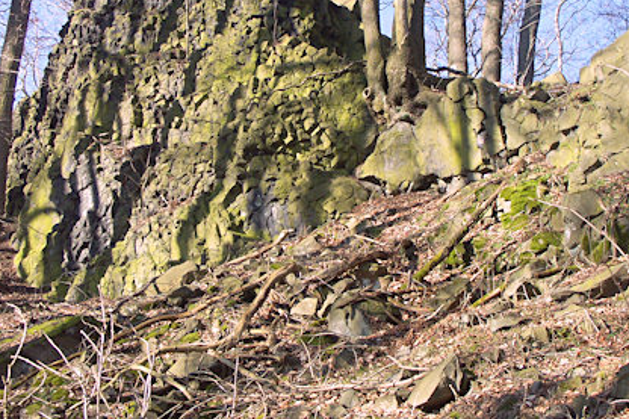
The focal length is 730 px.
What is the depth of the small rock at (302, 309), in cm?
653.9
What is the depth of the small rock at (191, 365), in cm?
569.9
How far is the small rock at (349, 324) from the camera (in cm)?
612.3
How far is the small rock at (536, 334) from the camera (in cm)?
499.6
